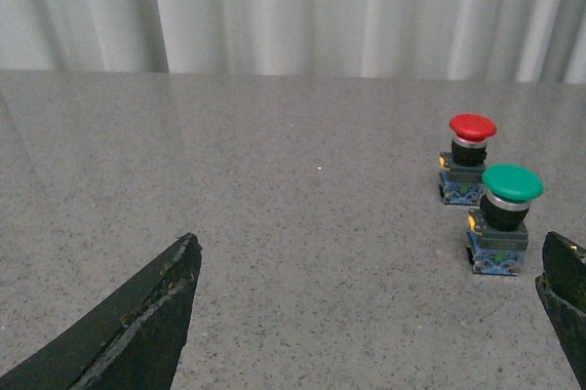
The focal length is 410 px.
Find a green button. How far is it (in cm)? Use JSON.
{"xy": [511, 183], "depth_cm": 26.4}
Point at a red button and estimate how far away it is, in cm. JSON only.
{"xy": [473, 127], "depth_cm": 33.4}
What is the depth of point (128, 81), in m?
0.63
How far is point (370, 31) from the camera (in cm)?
62.5
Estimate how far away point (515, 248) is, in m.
0.27
